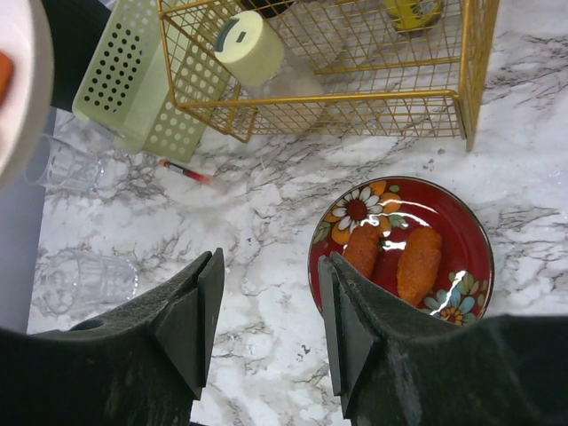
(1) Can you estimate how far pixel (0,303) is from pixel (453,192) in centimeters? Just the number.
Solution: 80.3
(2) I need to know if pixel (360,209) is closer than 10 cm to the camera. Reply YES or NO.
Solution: NO
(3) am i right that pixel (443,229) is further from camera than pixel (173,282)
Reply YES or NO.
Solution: YES
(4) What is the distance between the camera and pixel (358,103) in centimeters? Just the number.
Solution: 36.7
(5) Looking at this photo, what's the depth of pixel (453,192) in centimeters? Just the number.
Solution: 30.6
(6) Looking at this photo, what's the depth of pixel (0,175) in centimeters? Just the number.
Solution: 20.6
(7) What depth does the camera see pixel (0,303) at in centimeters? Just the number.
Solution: 65.9
